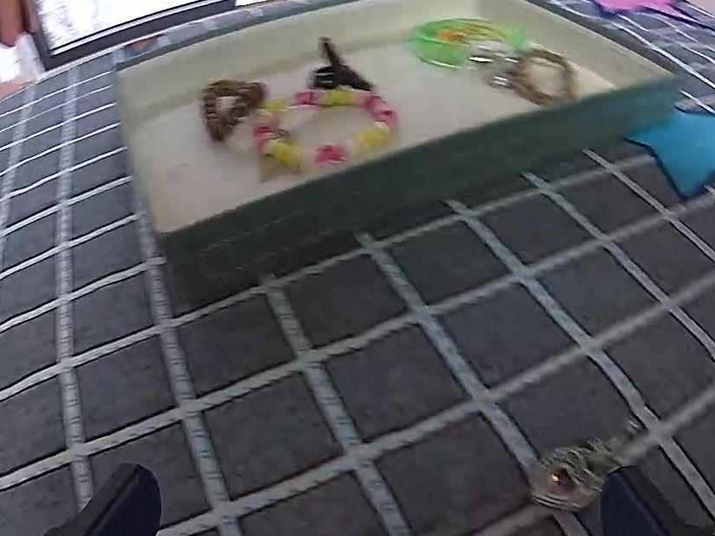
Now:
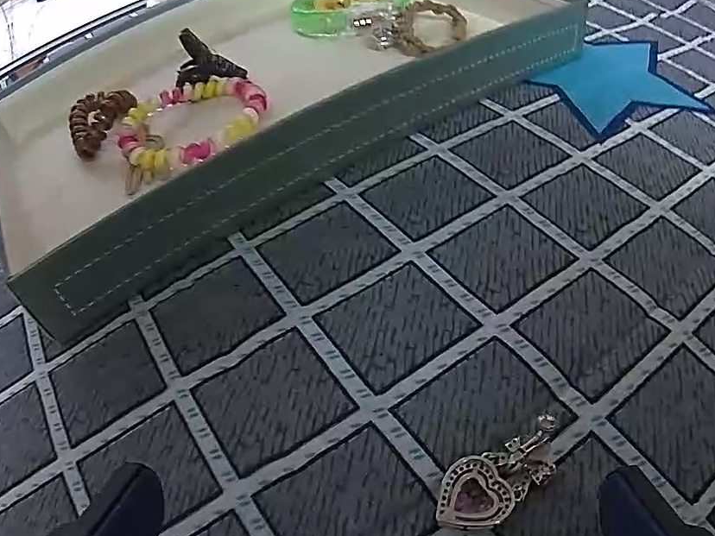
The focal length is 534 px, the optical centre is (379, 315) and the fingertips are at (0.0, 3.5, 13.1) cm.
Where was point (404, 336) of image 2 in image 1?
[512, 343]
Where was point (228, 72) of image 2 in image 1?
[358, 84]
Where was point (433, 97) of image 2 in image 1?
[544, 141]
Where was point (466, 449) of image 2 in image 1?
[558, 443]
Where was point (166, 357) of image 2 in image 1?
[296, 331]
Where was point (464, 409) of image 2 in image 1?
[558, 411]
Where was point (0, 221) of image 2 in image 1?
[139, 182]
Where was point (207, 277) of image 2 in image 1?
[337, 267]
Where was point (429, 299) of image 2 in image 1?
[534, 317]
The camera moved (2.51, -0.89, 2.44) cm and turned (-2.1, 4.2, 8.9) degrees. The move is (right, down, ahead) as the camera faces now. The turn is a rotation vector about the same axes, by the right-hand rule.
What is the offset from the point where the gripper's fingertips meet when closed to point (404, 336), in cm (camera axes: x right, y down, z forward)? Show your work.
Match in image 1: (512, 343)
Lens distortion: small
With the camera's turn undone = (512, 343) rotated by (2.1, -4.2, -8.9) degrees = (472, 306)
Shift in x = 472 - 404 = 68 px
Pixels from centre = 472 - 379 = 93 px
Depth = (focal length * move right - pixels from centre * move ahead) / shift = (534 * 2.51 - 93 * 2.44) / 68 = (1340.34 - 226.92) / 68 = 1113.42 / 68 = 16.4 cm
Right of the camera = (x - centre x) * depth / focal length = (404 - 379) * 16.4 / 534 = 0.8 cm
Down from the camera = (y - centre y) * depth / focal length = (336 - 315) * 16.4 / 534 = 0.6 cm
From the fingertips = (right, down, depth) - fingertips = (0.8, 0.6, 16.4) - (0.0, 3.5, 13.1) = (0.8, -2.9, 3.3) cm
Between the fingers? no
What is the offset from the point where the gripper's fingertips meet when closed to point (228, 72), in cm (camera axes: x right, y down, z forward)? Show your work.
Match in image 1: (358, 84)
Lens distortion: too large to triangulate
Depth ~ 24.5 cm
Right of the camera ~ -7.8 cm
Down from the camera ~ -12.5 cm
From the fingertips = (right, down, depth) - fingertips = (-7.8, -12.5, 24.5) - (0.0, 3.5, 13.1) = (-7.8, -16.0, 11.4) cm
Between the fingers? no
